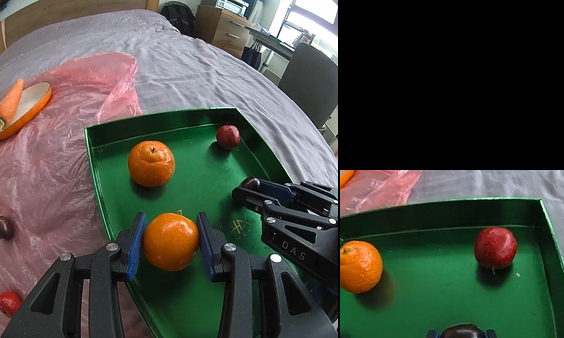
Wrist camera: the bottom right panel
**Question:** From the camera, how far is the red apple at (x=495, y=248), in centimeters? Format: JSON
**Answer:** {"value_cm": 14.5}

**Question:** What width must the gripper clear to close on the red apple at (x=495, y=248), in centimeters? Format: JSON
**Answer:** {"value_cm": 3.3}

